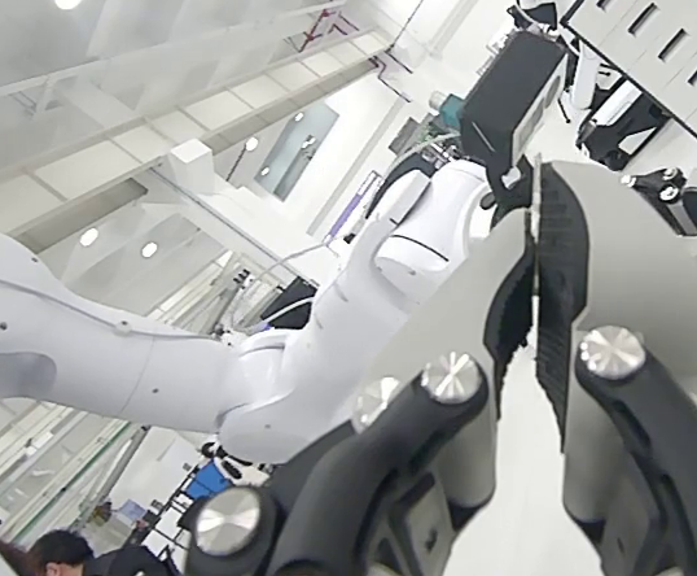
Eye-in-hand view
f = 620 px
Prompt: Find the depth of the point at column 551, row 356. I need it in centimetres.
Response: 11.1cm

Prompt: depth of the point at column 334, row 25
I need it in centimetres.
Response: 604.6cm

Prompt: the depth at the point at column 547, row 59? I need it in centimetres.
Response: 27.7cm

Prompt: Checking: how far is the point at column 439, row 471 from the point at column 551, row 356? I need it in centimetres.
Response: 3.7cm

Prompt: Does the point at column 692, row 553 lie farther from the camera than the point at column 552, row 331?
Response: No

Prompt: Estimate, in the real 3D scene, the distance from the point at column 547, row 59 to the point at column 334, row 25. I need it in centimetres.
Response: 628.2cm

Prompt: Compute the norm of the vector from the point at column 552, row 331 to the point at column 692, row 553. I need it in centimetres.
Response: 5.2cm

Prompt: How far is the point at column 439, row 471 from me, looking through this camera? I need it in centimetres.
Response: 8.5cm

